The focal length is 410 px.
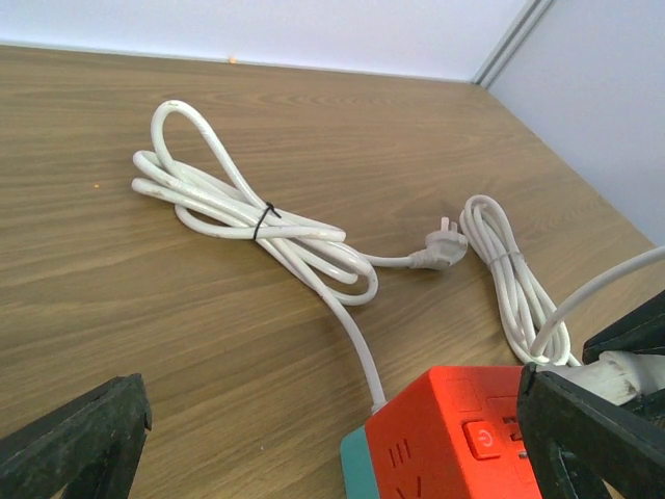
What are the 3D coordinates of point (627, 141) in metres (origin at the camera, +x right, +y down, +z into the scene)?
(0.464, -0.176, 0.632)

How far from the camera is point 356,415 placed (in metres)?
0.232

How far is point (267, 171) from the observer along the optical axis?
1.095 ft

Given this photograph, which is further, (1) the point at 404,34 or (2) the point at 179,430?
(1) the point at 404,34

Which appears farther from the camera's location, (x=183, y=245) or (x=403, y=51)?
(x=403, y=51)

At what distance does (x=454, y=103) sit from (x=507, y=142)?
99mm

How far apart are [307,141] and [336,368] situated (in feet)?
0.736

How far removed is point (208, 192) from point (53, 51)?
0.650 ft

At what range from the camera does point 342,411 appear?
230 mm

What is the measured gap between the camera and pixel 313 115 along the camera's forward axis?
41.9cm

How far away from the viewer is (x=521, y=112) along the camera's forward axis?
744mm

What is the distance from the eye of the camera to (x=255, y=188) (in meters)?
0.315

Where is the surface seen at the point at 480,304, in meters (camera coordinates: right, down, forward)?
(0.125, 0.042, 0.341)

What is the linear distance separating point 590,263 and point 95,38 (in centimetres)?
56.1

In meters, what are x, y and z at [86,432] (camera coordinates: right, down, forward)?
(-0.047, 0.034, 0.078)

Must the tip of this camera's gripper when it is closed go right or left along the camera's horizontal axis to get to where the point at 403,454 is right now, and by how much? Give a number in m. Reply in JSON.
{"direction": "right", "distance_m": 0.028}

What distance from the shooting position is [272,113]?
15.37 inches

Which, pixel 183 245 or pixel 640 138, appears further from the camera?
pixel 640 138

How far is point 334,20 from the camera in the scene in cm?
48.1

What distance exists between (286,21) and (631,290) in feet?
1.643

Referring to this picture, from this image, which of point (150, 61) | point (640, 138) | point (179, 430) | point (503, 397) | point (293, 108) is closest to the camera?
point (503, 397)

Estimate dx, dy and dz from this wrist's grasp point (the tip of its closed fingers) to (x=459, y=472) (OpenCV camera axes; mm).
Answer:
(43, 39, 41)

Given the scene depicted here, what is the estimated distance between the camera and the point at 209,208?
0.820 ft

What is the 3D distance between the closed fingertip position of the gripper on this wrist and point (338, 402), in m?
0.146

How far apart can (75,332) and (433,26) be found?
60.2 cm

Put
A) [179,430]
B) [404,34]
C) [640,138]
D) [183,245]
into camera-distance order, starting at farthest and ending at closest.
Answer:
[640,138] → [404,34] → [183,245] → [179,430]

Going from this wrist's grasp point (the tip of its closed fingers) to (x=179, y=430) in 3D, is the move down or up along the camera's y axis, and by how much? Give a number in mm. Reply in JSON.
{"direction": "down", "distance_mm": 49}
